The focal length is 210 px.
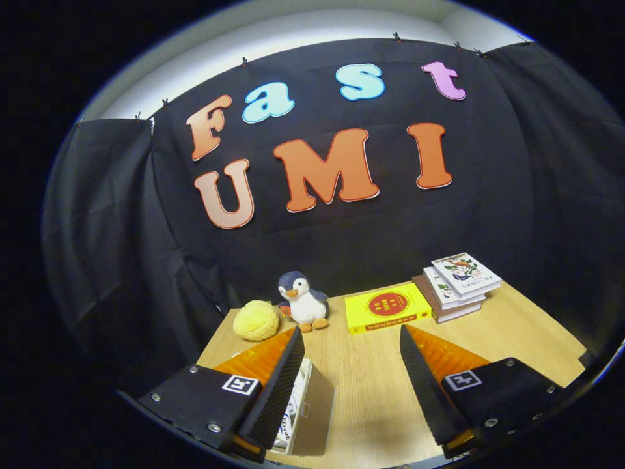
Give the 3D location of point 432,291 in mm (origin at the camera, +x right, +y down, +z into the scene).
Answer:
(389, 216, 599)

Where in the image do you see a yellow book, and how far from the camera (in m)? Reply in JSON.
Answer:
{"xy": [387, 307], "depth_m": 0.599}

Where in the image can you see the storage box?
[311,410]

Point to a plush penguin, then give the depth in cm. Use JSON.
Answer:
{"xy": [304, 301], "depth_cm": 64.2}

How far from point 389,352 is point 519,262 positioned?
2.926ft

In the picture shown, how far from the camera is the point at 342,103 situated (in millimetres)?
681

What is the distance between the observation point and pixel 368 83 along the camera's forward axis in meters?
0.631

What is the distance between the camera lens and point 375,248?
0.815m

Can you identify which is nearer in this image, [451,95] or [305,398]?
[305,398]

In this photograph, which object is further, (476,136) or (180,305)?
(180,305)

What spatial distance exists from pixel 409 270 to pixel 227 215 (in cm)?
83.3

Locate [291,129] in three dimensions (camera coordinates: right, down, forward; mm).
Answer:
(-98, -472, 747)

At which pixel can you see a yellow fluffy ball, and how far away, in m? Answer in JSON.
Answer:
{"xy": [257, 320], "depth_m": 0.615}

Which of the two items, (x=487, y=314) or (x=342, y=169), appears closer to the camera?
(x=487, y=314)

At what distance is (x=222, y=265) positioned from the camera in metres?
0.985

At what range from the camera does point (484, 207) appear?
2.234 feet

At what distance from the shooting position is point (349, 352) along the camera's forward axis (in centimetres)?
49.8

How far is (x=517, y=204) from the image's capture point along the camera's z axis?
0.628m

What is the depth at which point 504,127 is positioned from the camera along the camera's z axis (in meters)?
0.541

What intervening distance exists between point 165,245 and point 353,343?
105.4cm

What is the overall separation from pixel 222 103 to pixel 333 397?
1.309 metres

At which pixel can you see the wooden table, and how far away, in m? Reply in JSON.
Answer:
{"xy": [511, 332], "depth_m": 0.323}
